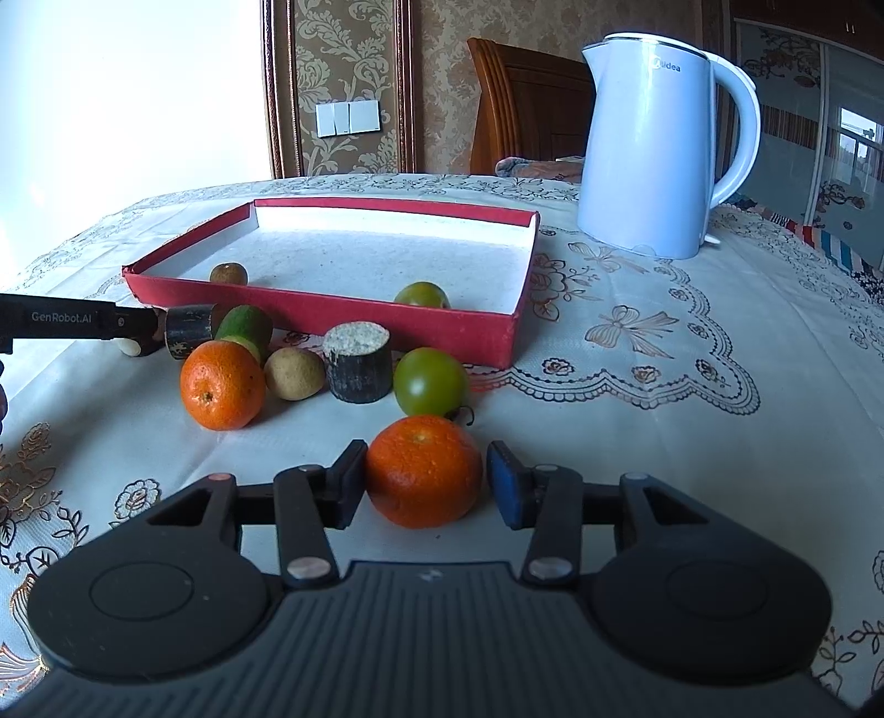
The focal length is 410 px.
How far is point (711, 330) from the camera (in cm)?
25.1
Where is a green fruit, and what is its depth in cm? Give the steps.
Pixel: (431, 382)
Edge pixels: (393, 380), (468, 382)
Apparent span = sqrt((468 - 393)^2 + (382 - 380)^2) = 75 px
Physical span: about 3.3 cm
Distance from the camera = focal length * physical span / apparent span = 410 * 3.3 / 75 = 18.0 cm
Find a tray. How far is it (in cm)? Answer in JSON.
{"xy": [324, 263], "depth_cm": 34.0}
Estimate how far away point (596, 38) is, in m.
1.27
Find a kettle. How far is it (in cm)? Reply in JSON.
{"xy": [649, 188], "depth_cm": 34.3}
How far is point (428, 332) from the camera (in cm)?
21.8
